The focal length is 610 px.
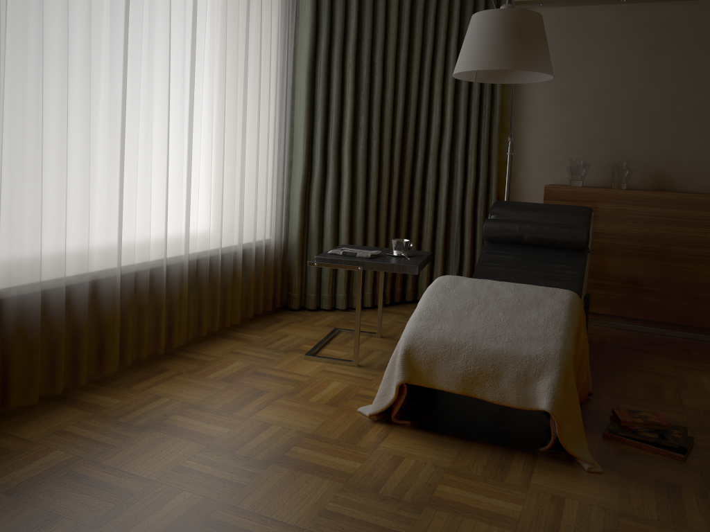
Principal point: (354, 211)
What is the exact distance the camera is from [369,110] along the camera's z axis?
4.06m

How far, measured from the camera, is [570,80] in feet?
14.4

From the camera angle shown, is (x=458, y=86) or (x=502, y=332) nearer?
(x=502, y=332)

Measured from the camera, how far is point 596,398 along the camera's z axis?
2.72m

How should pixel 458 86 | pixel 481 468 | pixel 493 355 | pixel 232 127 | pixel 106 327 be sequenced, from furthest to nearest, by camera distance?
pixel 458 86 → pixel 232 127 → pixel 106 327 → pixel 493 355 → pixel 481 468

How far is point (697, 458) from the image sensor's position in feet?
7.18

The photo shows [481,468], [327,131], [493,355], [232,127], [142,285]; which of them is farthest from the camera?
[327,131]

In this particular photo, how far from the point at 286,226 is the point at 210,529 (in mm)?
2456

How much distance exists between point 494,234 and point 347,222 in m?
0.98

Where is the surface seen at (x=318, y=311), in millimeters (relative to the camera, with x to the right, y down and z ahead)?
(-239, 660, 4021)

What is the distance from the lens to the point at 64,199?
7.63ft

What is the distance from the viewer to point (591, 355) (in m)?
3.35

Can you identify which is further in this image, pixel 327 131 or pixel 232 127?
pixel 327 131

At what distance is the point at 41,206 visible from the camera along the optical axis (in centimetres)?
223

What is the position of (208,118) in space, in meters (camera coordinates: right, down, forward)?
(-0.75, -0.47, 3.12)

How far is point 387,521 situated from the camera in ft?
5.62

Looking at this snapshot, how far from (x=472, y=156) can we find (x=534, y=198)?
0.61 metres

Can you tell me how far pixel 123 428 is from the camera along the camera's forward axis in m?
2.20

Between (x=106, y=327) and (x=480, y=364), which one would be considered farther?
(x=106, y=327)

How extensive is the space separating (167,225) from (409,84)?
203 cm

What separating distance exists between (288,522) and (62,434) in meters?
0.95

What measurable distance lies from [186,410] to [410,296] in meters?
2.24

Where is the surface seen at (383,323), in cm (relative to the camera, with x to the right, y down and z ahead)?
(17, 70, 379)
